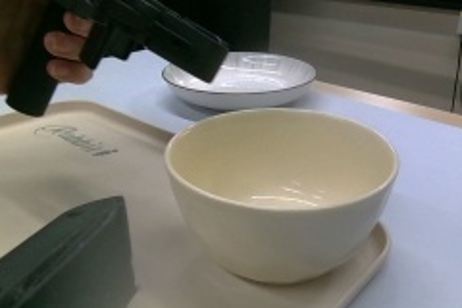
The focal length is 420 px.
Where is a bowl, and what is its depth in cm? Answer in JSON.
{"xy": [281, 187], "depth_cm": 29.4}
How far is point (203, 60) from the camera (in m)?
0.230
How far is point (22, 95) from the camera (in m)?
0.272
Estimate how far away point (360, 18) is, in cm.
161.8
